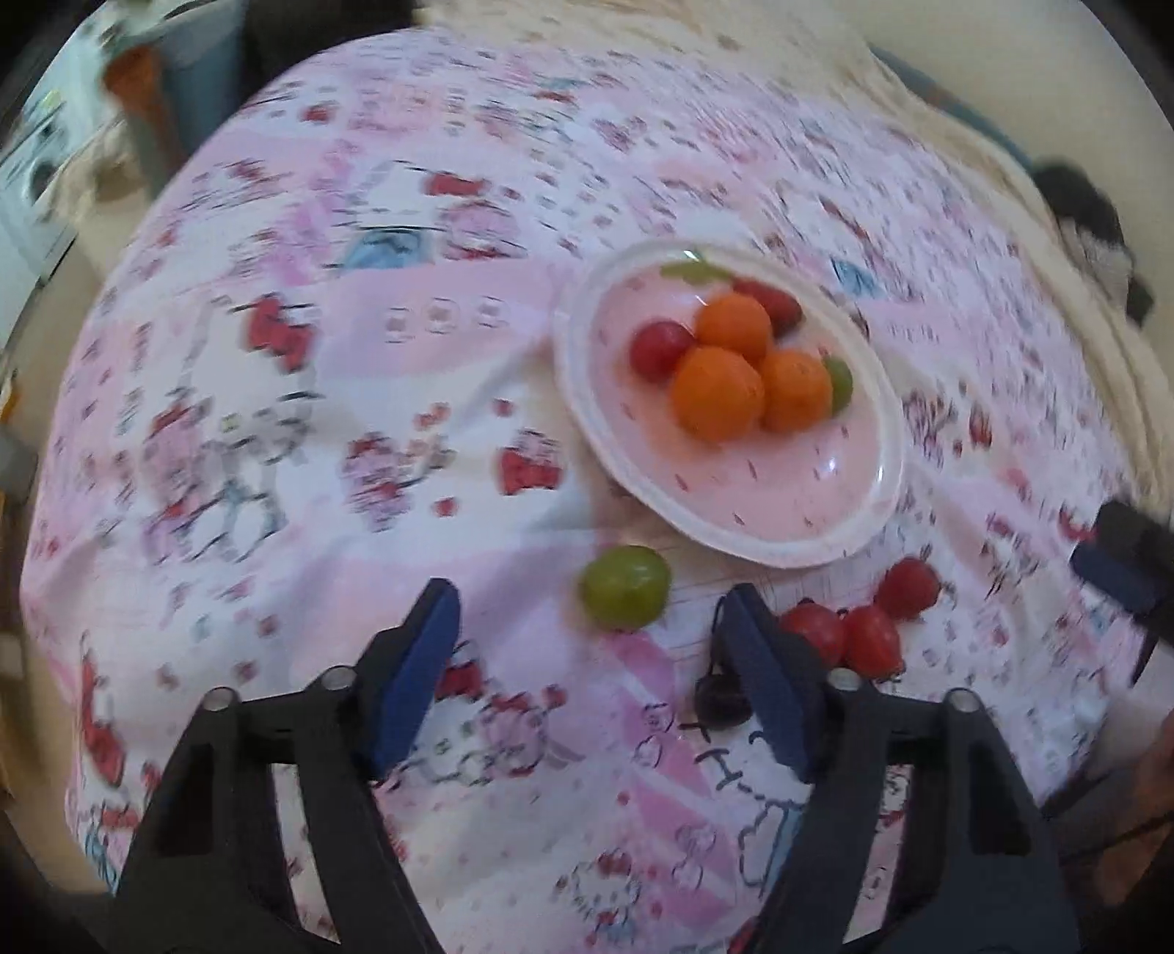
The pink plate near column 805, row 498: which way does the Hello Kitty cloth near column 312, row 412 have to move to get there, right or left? right
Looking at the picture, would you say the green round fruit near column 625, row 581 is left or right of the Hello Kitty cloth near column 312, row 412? right
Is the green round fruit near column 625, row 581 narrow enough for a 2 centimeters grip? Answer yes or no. no
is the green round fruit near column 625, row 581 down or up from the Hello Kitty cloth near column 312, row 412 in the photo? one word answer down
